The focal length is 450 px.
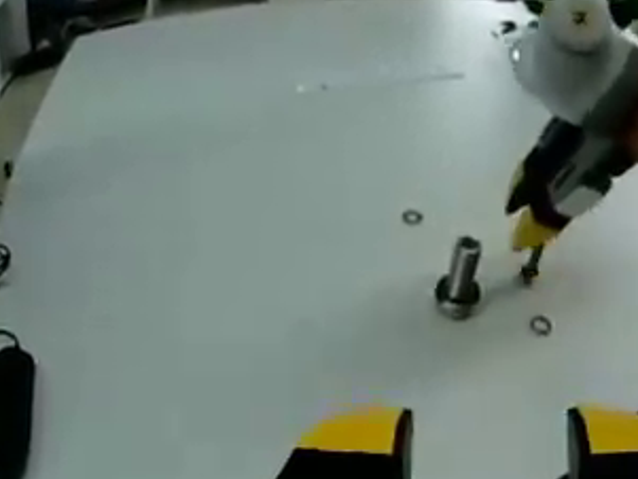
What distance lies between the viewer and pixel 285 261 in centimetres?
39.6

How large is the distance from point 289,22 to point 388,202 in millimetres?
678

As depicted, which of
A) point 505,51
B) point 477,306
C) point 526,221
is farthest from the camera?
point 505,51

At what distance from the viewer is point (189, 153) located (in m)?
0.531

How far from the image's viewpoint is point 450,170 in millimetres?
495

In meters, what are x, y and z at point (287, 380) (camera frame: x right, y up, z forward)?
(-0.027, -0.098, 0.310)

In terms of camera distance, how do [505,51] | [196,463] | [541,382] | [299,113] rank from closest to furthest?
1. [196,463]
2. [541,382]
3. [299,113]
4. [505,51]

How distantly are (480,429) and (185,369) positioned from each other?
213 mm

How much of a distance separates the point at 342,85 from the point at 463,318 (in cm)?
45.3

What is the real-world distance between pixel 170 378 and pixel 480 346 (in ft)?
0.773

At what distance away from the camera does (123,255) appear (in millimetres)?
406

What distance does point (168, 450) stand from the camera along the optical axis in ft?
0.889

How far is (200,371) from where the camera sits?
317 millimetres

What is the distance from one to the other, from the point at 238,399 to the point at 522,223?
0.813 ft

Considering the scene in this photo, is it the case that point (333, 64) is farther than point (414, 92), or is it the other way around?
point (333, 64)

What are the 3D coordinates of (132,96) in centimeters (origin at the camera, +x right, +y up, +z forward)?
(-31.9, 21.4, 66.3)

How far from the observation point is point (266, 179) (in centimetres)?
48.7

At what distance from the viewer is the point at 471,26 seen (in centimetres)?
98.7

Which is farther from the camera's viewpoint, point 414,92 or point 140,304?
point 414,92

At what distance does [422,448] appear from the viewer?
26.5 cm

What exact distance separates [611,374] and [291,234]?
30.3 cm

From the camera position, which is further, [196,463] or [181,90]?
[181,90]

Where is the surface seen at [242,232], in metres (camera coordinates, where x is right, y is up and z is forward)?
(-0.074, 0.006, 0.426)
